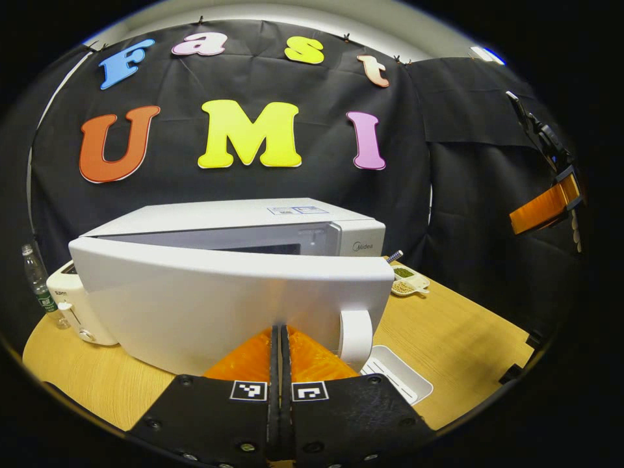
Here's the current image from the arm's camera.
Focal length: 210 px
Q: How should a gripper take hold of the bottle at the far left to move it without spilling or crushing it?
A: Grip it gently around the middle and keep it upright while lifting.
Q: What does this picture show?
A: A gripper with orange fingers faces a white microwave with its door ajar on a wooden table, with colorful letters on a black curtain behind it.
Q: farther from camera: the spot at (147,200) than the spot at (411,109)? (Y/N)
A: N
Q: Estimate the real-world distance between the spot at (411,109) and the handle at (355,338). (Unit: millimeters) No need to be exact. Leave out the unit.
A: 1119
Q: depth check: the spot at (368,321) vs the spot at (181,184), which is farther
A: spot at (181,184)
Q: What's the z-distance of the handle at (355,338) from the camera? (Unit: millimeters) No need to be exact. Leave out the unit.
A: 118
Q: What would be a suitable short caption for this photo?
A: A gripper's view of a partly open microwave beneath colorful letters.
